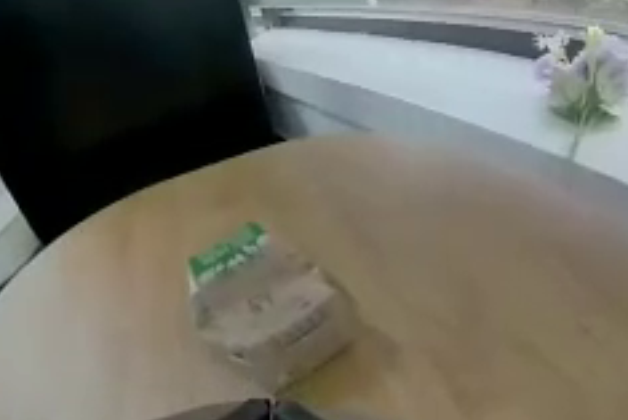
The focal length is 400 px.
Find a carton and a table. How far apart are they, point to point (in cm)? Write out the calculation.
Carton: at (263, 295), depth ≈ 22.7 cm
Table: at (623, 343), depth ≈ 16.3 cm
Gap in the image plane ≈ 18.6 cm
Depth gap = 22.7 − 16.3 = 6.4 cm
Distance = √(gap in the image plane² + depth gap²) = √(18.6² + 6.4²) = 19.7 cm
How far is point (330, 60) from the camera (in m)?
0.967
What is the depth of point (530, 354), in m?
0.178
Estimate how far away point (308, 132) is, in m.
1.089
